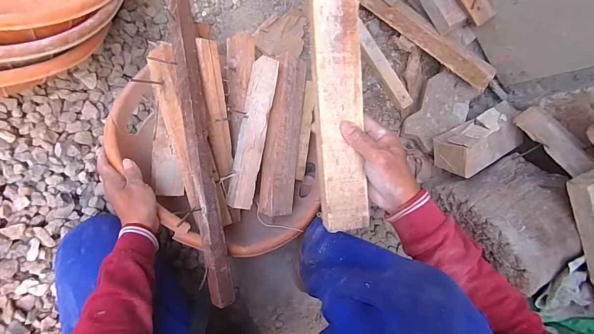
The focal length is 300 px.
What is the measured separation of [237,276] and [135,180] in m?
0.347

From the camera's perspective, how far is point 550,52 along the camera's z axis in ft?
1.778

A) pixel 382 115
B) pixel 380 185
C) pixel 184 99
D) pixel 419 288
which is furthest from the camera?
pixel 382 115

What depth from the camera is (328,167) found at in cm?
39.3

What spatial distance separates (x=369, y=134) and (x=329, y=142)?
0.186ft

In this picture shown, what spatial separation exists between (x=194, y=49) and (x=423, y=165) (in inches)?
21.96

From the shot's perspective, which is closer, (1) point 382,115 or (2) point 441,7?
(2) point 441,7

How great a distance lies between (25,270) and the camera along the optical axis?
0.528 metres

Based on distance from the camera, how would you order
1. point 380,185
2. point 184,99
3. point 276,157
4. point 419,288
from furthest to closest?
point 276,157
point 184,99
point 380,185
point 419,288

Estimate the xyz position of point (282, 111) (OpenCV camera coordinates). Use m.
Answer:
(-0.029, -0.107, 0.578)

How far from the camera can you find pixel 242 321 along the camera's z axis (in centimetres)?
66.8

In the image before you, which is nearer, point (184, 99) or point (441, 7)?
point (184, 99)

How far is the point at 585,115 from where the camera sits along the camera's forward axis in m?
0.532

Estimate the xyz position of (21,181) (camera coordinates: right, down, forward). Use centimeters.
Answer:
(-50.9, 2.7, 55.6)

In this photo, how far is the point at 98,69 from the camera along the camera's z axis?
24.80 inches

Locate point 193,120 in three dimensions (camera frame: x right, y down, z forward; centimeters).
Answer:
(-17.1, -7.7, 49.6)

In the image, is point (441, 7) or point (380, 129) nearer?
point (380, 129)

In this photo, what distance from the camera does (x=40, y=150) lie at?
0.570 metres

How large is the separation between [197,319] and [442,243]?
0.363 m

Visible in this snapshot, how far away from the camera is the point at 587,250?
515 millimetres

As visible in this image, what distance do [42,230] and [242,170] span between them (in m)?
0.383

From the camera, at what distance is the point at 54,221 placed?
0.561m

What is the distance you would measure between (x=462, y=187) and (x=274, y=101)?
1.365 ft
